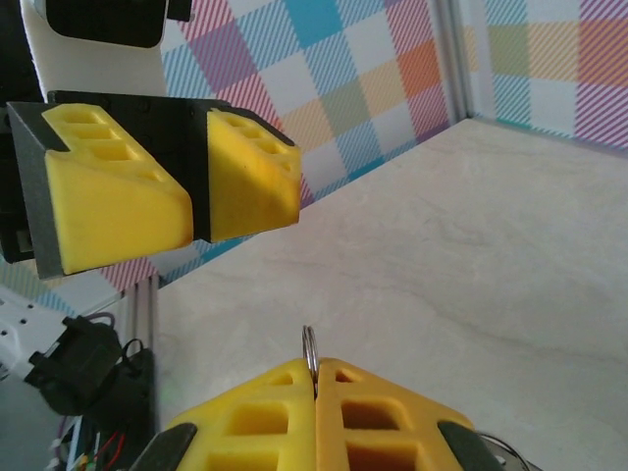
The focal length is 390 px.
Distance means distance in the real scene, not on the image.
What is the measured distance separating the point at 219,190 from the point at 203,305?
49.6 cm

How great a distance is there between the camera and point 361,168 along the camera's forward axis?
828 mm

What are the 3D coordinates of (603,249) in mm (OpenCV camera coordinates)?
(328, 14, 425)

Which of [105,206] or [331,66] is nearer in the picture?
[105,206]

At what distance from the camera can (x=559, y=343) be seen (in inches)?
14.29

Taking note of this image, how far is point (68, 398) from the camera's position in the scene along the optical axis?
39.9cm

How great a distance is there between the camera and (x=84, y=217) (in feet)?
0.32

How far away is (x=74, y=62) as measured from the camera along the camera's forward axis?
0.15 meters

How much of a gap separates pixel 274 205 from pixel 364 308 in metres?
0.38

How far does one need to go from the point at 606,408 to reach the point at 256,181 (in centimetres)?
34.8

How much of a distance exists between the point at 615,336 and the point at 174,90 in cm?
66.7

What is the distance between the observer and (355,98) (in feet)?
2.48

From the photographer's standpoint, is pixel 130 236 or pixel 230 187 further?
pixel 230 187

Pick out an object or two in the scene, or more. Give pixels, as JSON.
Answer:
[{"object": "small wire ring", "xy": [311, 345]}]

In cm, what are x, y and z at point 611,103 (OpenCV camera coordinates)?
(43.4, -19.1, 54.8)

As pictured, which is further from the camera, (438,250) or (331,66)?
(331,66)

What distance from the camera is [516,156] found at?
62.4cm

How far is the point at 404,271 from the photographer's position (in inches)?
20.25
